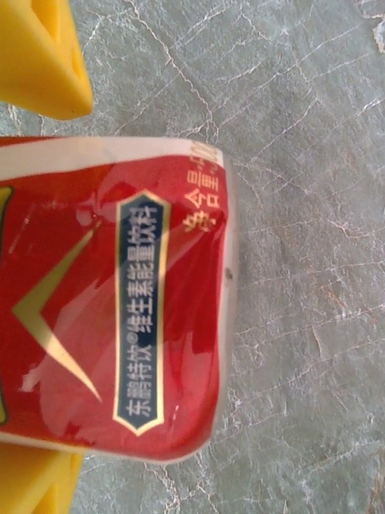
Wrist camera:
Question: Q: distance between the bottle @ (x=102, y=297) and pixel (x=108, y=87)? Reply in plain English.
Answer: Around 9.6 centimetres.

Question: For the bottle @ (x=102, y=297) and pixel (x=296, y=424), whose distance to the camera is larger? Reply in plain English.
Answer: Looks like pixel (x=296, y=424).

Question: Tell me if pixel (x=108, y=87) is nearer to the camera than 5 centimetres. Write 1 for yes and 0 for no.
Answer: 0

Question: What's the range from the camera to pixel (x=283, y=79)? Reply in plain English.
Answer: I'd estimate 11.0 centimetres.

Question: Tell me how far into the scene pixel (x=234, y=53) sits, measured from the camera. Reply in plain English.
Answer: About 11.1 centimetres.

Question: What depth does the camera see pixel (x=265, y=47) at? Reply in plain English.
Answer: Around 11.0 centimetres.

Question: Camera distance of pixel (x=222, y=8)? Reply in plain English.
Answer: That's 11.1 centimetres.

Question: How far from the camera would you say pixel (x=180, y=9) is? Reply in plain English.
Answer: Estimated at 11.2 centimetres.

